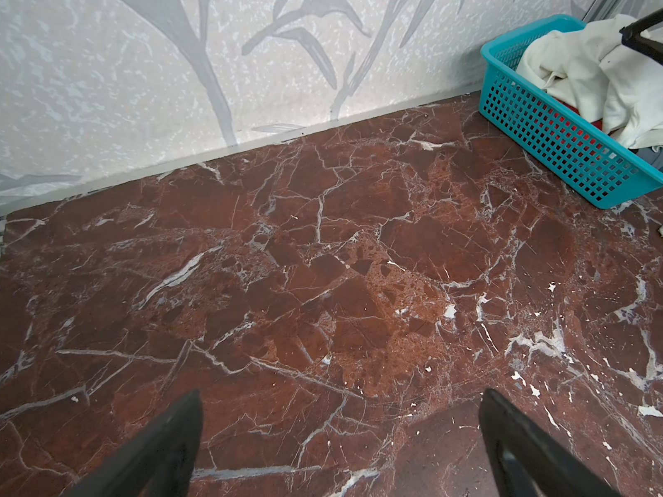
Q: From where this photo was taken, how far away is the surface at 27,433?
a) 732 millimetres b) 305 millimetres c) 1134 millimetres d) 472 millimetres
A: b
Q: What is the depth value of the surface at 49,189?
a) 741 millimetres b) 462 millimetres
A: b
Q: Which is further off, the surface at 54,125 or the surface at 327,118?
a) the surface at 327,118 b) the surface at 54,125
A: a
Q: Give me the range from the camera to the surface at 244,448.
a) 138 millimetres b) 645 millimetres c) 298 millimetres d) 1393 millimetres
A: c
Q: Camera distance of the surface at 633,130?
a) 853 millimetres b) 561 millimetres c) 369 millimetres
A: c
